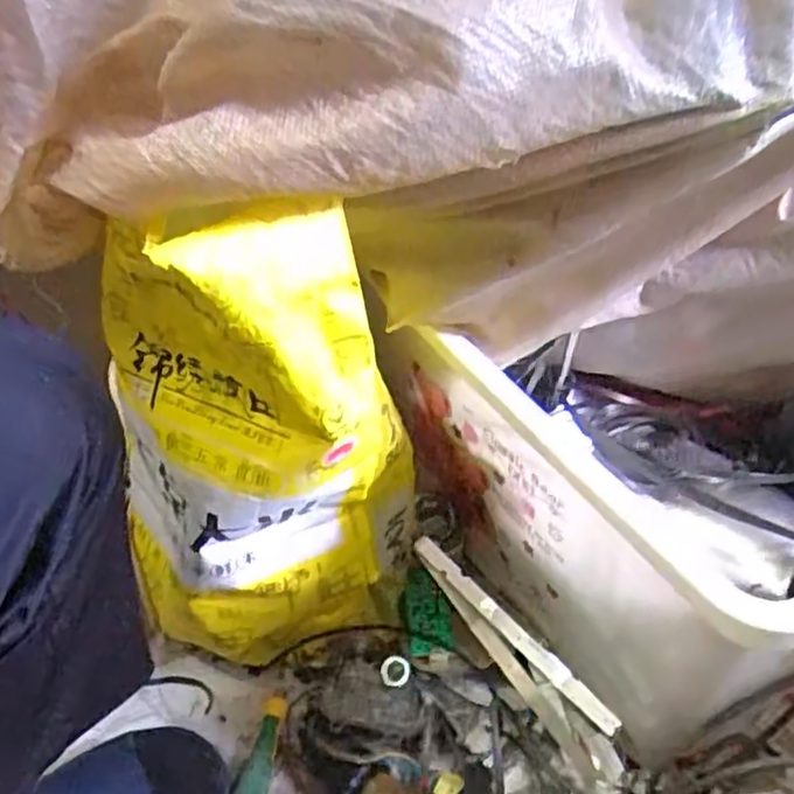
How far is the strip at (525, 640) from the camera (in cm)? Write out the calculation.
Edge pixels: (414, 544), (615, 731)
Physical size ≈ 22.6 cm
Size in pixels = √((615 − 414)² + (731 − 544)²) = 275 px
Focal length ≈ 730 px
Distance = focal length × physical size / size in pixels = 730 × 22.6 / 275 = 60.0 cm
